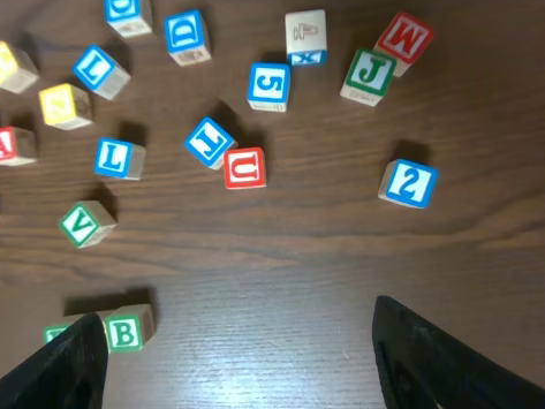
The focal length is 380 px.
Q1. Where would you grab the green block seen at <370, 75>, its left or right side, to pull it out toward the nearest side edge of the image?
A1. right

Q2. If the aim is to nudge the pale yellow-faced cube seen at <65, 99> so it ends up nearer the green block seen at <370, 75>, should the gripper contact the pale yellow-faced cube seen at <65, 99> on its left or right side from the camera's perspective?
A2. left

